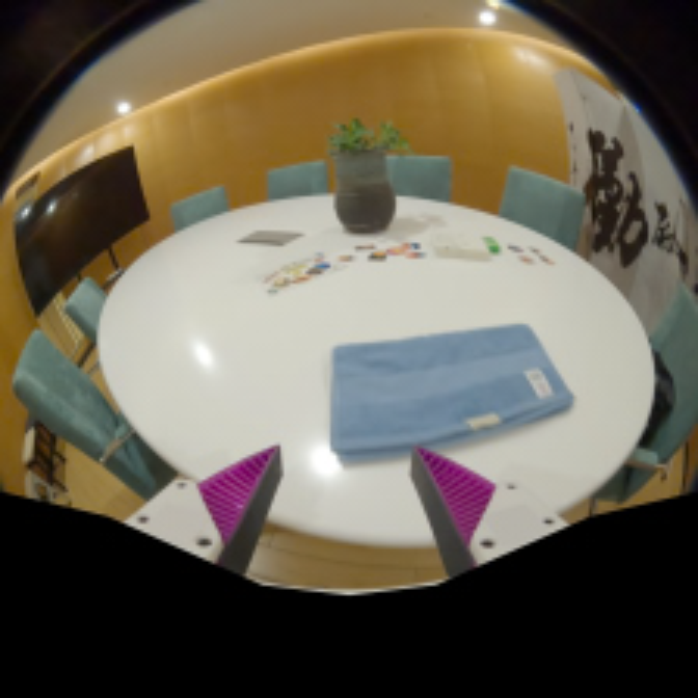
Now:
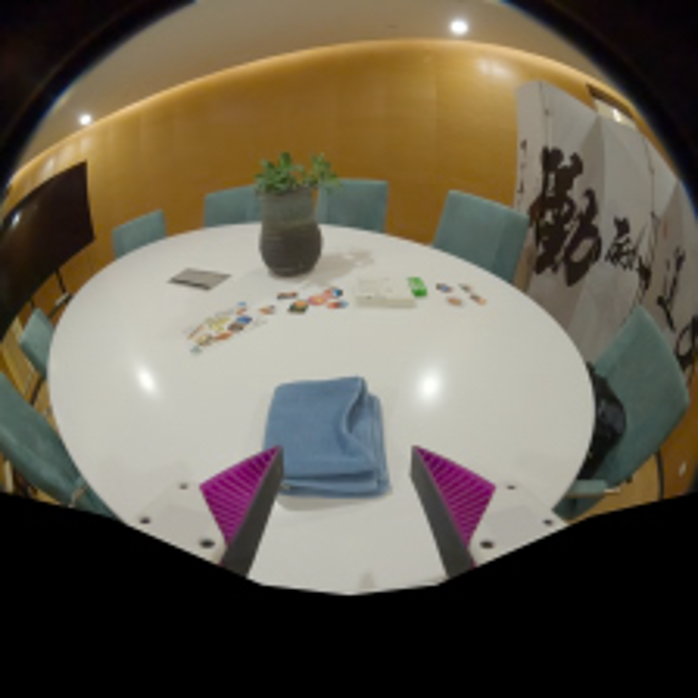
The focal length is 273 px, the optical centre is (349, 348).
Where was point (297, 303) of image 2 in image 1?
[376, 253]
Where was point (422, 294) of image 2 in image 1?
[495, 251]
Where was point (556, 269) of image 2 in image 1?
[612, 249]
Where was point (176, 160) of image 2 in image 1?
[231, 141]
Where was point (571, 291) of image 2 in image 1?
[627, 272]
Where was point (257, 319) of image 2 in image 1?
[335, 265]
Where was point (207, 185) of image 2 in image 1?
[266, 165]
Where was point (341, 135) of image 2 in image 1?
[397, 116]
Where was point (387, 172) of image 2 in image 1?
[447, 152]
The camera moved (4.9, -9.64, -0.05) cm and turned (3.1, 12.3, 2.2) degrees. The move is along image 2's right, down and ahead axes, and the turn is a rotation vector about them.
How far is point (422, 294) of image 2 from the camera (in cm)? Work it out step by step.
Match in image 1: (495, 251)
Lens distortion: too large to triangulate
Depth ≈ 73.4 cm
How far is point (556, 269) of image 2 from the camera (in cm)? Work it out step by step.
Match in image 1: (612, 249)
Lens distortion: too large to triangulate
Depth ≈ 114.5 cm
